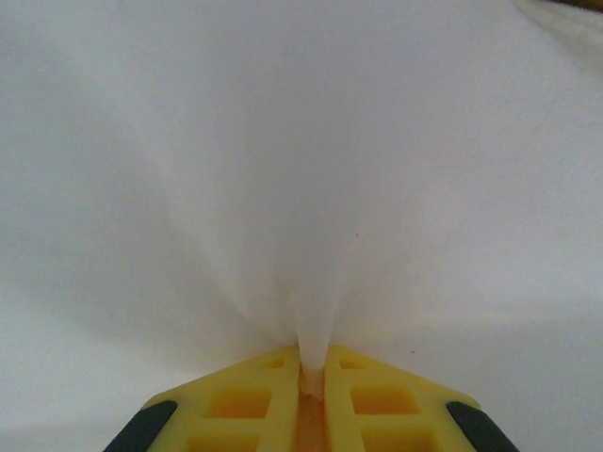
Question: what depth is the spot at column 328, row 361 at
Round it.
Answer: The camera is 3 inches from the spot at column 328, row 361.

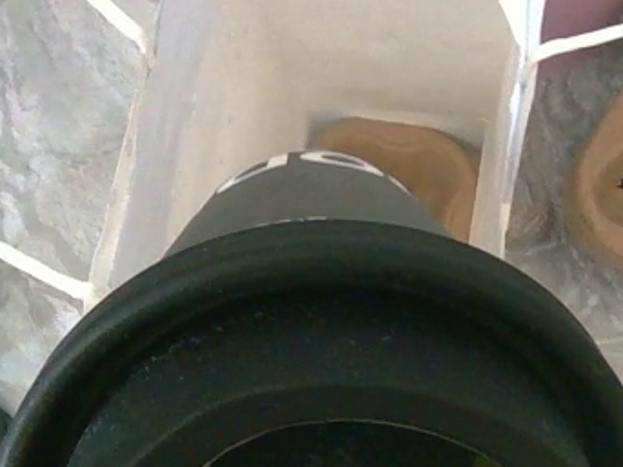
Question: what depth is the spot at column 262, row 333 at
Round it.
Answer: The camera is 3 inches from the spot at column 262, row 333.

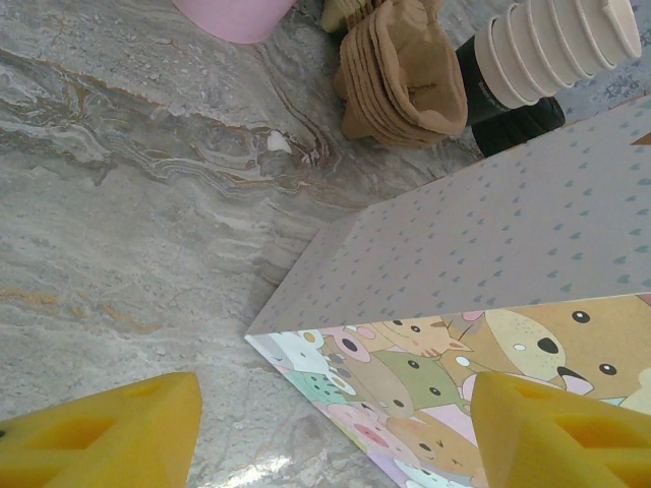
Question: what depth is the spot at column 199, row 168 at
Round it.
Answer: The camera is 11 inches from the spot at column 199, row 168.

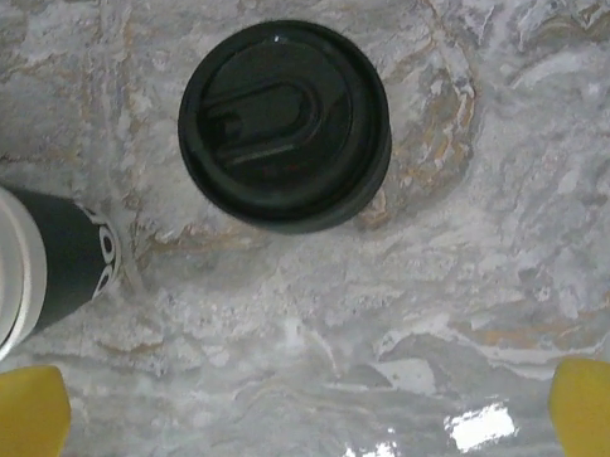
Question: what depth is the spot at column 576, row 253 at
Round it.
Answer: The camera is 11 inches from the spot at column 576, row 253.

